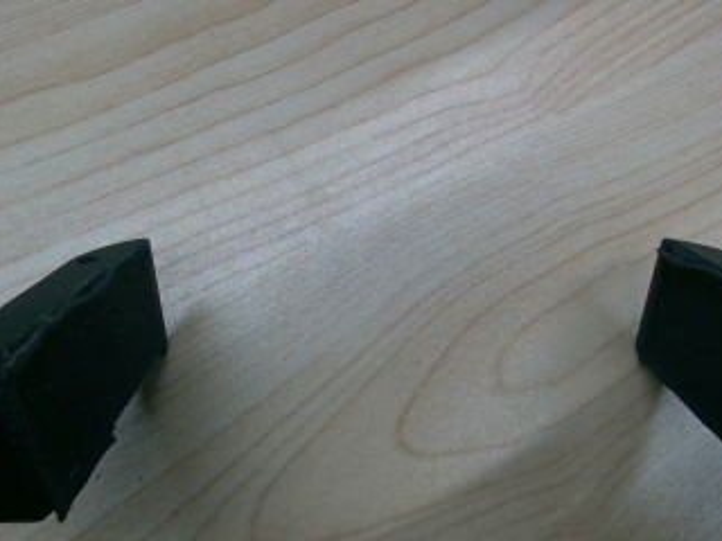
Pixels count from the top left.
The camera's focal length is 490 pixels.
Query: What is the distance between the camera and the spot at pixel (262, 190) (meters)? Tell me briefly.
Result: About 0.114 m from the camera.
Query: From the camera, how far is the spot at pixel (680, 494) (meters)? Tell me briefly.
Result: About 0.091 m.
Query: Could you estimate how far the spot at pixel (702, 134) is from the camera (meters)? Answer in a sentence.
Result: That's 0.123 m.
Query: The spot at pixel (506, 262) — depth (meters)? Tell me briefly.
Result: 0.108 m, roughly.
Query: Determine the additional camera distance of the spot at pixel (531, 131) over the spot at pixel (5, 413). Give it in meters. Answer in a sentence.
Result: That's about 0.069 m.
Query: If I'm looking through this camera, how far away is the spot at pixel (610, 30) (meters)? Tell me briefly.
Result: Approximately 0.137 m.
